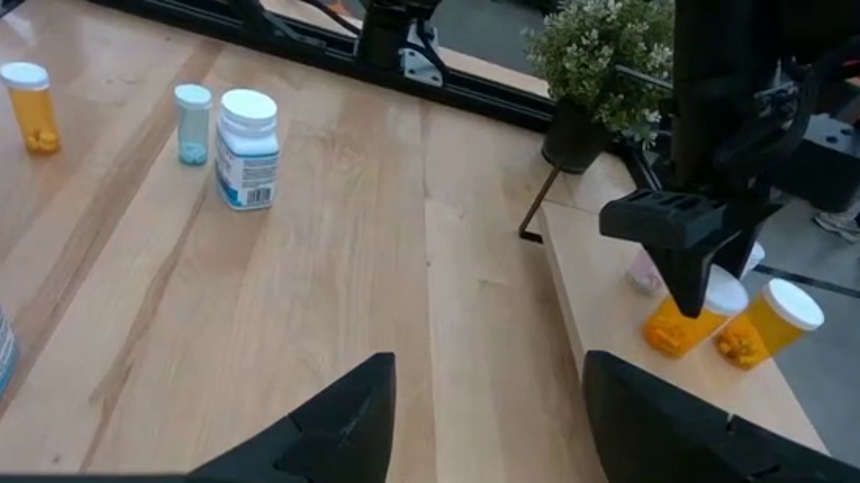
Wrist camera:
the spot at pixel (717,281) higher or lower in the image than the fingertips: higher
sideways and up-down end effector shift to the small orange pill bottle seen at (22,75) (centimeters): left: 30 / up: 7
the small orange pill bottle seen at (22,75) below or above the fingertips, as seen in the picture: above
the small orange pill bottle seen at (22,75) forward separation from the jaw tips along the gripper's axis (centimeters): 27
